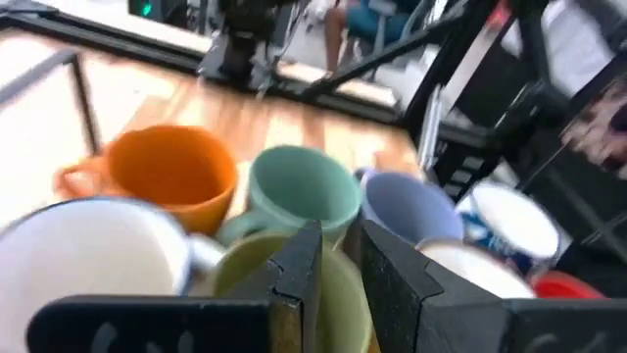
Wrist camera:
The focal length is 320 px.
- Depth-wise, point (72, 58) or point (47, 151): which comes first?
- Point (72, 58).
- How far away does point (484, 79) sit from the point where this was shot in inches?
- About 104.0 inches.
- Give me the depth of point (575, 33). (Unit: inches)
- About 83.1 inches.
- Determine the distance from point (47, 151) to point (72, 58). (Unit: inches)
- About 8.6 inches.
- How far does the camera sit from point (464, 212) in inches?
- About 10.8 inches.
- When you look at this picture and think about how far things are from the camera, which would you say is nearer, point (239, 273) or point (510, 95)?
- Point (239, 273).
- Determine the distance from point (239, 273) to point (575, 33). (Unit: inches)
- About 111.0 inches.
